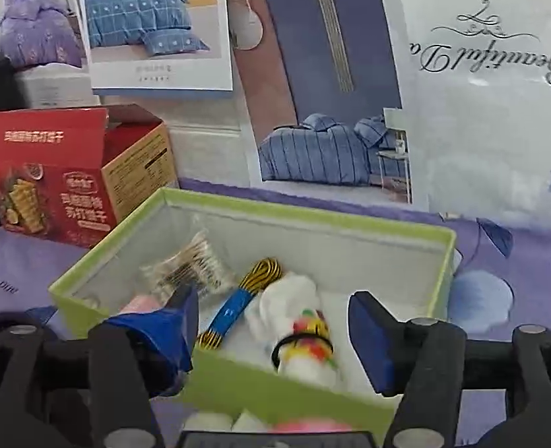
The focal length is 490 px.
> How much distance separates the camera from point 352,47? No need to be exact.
0.40 m
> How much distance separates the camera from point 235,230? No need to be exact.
0.45 m
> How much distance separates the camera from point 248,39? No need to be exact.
0.46 m
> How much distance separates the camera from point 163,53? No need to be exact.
0.50 m
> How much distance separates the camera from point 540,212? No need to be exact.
0.42 m
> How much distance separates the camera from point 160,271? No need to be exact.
0.43 m
